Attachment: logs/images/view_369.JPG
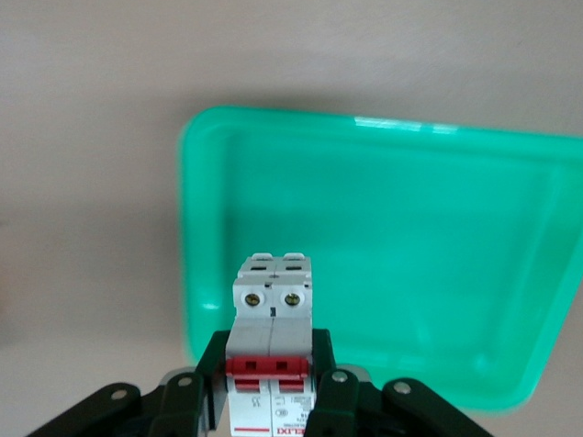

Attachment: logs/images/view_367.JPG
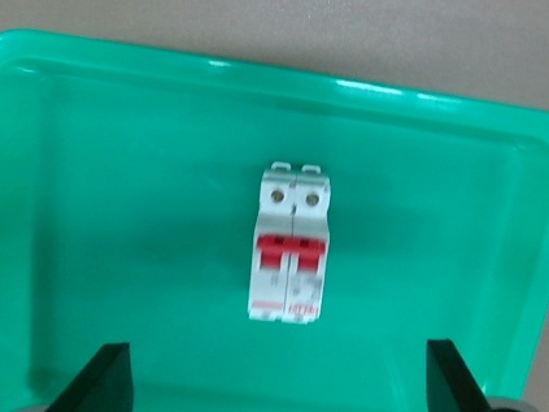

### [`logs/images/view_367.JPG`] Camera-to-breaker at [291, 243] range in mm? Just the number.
233

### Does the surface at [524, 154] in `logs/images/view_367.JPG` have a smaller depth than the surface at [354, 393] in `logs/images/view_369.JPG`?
no

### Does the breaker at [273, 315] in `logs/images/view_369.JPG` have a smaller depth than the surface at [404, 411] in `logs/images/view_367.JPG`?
yes

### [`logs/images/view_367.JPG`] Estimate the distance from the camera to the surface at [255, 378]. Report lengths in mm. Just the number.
338

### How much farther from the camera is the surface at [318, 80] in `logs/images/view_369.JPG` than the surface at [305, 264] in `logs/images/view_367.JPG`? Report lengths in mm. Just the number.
42

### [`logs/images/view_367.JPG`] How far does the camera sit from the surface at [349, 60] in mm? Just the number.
273

